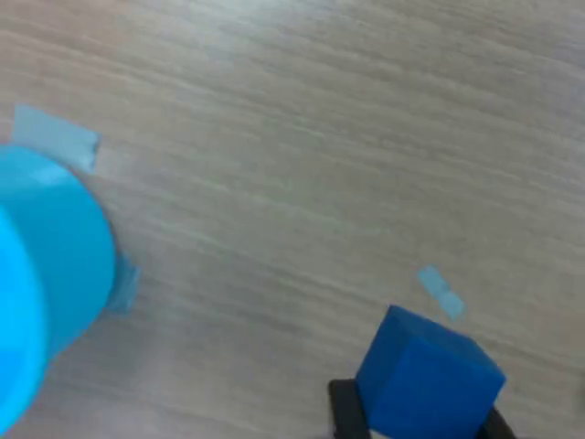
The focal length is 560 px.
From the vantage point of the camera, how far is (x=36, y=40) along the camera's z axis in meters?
0.208

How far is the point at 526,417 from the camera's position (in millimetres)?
227

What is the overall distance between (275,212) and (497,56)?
9.7 centimetres

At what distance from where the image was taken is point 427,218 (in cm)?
21.2

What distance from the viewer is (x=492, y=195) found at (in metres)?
0.208

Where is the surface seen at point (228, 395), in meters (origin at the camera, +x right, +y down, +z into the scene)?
(-0.026, 0.073, 0.235)

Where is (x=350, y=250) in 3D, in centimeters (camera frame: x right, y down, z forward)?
(2.3, 1.1, 21.7)

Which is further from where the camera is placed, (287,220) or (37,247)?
(287,220)

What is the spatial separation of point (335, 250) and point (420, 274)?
0.111ft

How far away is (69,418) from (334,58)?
186 mm

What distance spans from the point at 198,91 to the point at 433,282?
11.5 centimetres

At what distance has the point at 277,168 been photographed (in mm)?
212

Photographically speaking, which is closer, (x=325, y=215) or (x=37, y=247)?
(x=37, y=247)

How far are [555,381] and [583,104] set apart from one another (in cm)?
10.7

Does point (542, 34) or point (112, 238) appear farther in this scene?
point (112, 238)

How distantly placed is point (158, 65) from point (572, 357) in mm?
193

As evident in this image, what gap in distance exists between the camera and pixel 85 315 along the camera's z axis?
0.643ft

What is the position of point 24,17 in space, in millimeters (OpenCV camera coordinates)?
(-98, -75, 207)

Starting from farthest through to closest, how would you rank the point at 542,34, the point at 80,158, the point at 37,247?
the point at 80,158
the point at 542,34
the point at 37,247

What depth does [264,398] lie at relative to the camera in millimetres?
234

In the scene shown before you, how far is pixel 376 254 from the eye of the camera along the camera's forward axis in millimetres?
217

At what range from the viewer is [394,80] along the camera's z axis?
20.2 centimetres

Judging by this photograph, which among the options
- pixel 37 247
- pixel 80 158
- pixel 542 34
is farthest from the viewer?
pixel 80 158
